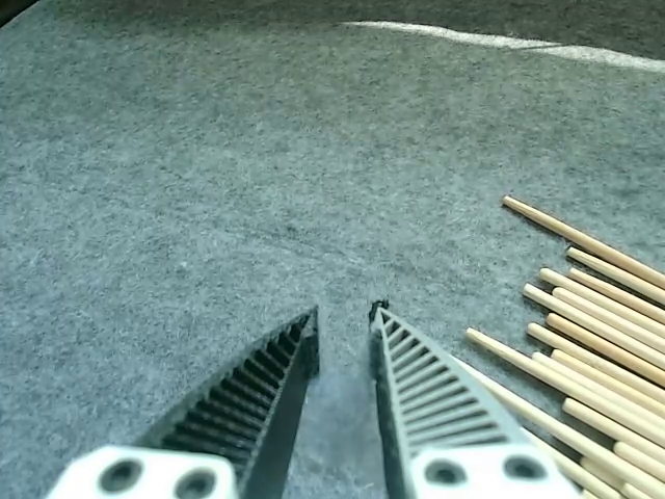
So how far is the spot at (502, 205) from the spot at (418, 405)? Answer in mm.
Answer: Around 173 mm
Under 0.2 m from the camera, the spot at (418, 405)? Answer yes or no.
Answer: Yes
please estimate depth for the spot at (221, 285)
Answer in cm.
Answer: Around 23.6 cm
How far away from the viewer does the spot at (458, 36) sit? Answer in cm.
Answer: Around 33.8 cm
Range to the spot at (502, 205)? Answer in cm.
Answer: Around 24.7 cm
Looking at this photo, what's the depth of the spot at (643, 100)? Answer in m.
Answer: Around 0.281 m
